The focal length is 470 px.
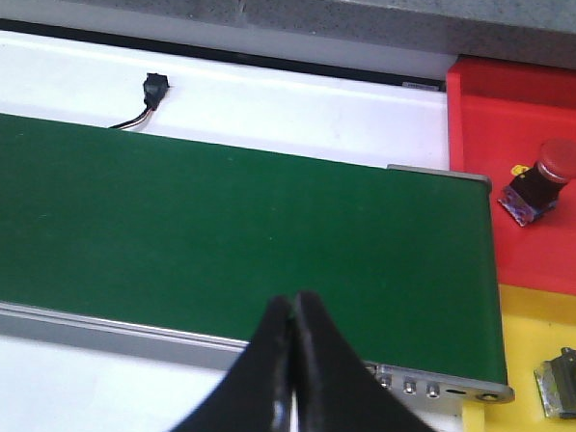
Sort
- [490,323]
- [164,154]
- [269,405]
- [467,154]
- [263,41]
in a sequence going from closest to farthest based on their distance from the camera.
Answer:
[269,405]
[490,323]
[164,154]
[467,154]
[263,41]

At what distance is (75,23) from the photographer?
0.539 metres

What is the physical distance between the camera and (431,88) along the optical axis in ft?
1.683

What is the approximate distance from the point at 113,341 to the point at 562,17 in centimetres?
46.9

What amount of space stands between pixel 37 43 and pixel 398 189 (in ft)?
1.452

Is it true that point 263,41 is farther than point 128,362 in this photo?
Yes

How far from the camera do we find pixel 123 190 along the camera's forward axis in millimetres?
349

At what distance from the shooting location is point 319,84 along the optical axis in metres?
0.511

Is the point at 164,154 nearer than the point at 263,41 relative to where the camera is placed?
Yes

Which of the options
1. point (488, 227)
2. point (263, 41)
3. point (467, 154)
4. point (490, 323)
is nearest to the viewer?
point (490, 323)

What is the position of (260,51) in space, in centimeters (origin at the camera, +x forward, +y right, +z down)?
(52.2, -3.0, -18.3)

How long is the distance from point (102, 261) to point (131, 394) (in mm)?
99

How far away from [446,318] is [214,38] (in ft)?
1.257

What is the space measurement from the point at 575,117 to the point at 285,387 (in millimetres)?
526

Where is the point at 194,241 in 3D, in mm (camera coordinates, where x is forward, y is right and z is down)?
(327, -64, 18)

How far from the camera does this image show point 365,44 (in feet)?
1.594

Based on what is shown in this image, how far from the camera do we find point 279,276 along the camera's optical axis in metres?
0.314

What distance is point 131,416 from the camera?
333mm

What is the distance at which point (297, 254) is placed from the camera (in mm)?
323

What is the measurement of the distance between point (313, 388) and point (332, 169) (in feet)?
0.964

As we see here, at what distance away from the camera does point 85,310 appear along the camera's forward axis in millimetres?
300

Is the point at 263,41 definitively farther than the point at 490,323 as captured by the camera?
Yes

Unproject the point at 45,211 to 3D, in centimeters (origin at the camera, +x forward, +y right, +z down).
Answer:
(33.8, -17.0, -0.3)
